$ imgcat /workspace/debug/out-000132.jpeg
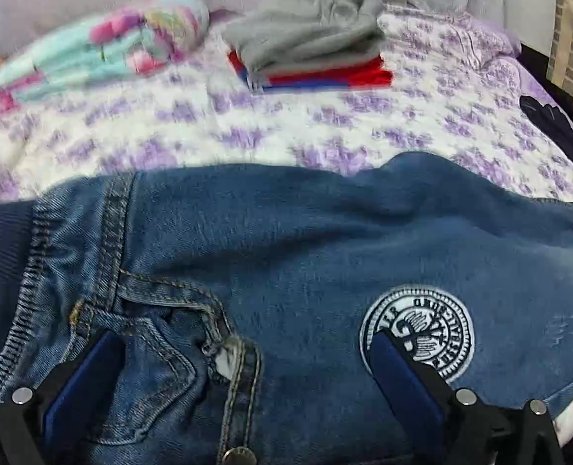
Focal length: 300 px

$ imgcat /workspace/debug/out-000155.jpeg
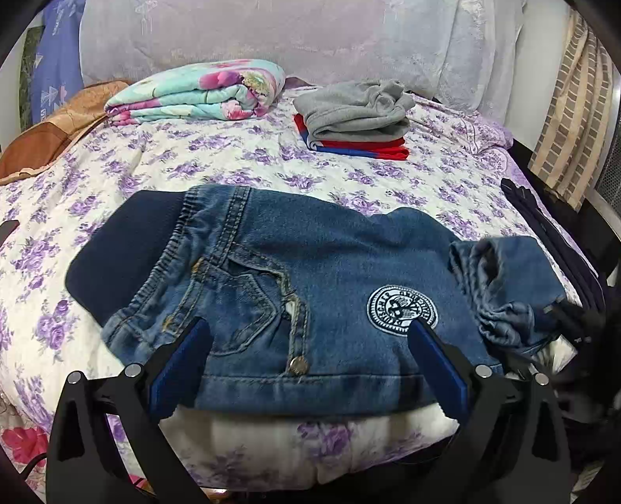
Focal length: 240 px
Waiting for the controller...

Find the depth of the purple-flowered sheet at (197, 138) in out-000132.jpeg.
Around 23.3 cm.
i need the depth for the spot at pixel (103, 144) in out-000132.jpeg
22.5 cm or so.
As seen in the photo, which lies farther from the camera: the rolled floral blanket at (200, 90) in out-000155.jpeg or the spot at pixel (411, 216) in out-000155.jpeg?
That's the rolled floral blanket at (200, 90) in out-000155.jpeg.
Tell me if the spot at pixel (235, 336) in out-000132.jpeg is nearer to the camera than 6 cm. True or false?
False.
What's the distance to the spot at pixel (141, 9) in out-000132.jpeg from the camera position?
About 37.1 cm from the camera.
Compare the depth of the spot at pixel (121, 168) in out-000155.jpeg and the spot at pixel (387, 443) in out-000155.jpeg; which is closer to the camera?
The spot at pixel (387, 443) in out-000155.jpeg is the nearer one.
